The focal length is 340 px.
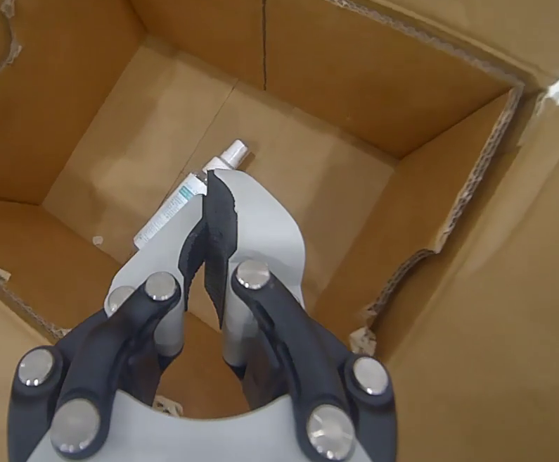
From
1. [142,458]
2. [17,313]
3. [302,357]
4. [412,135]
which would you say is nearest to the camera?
[142,458]

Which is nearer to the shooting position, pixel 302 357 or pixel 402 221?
pixel 302 357

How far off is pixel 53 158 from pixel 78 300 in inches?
6.68

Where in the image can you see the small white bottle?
[173,208]

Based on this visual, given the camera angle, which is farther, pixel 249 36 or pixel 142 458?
pixel 249 36

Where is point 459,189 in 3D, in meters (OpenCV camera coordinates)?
(0.084, -0.019, 0.173)

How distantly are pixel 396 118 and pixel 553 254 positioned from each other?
0.143 metres

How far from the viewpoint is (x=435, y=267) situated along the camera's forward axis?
17.6 centimetres

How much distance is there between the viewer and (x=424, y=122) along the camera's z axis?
24.3 cm

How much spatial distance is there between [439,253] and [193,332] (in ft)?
0.643

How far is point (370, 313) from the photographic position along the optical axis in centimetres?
19.3

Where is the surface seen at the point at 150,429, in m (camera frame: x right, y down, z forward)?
(-0.023, 0.035, 0.058)

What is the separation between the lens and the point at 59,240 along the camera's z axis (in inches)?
10.40

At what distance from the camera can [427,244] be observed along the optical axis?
0.574 feet

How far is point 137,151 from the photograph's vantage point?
1.040ft

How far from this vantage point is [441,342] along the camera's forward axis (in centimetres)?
15.8

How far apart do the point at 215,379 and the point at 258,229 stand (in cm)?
17.7

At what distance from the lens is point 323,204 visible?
319 mm
